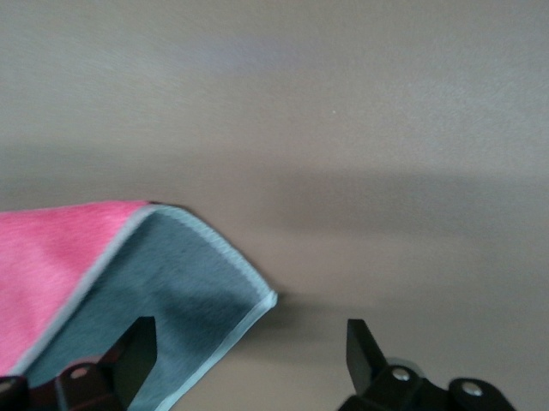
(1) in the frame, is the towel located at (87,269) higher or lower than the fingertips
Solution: higher
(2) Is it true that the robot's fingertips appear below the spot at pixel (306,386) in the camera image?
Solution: no
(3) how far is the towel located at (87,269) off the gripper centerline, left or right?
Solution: 8 centimeters left
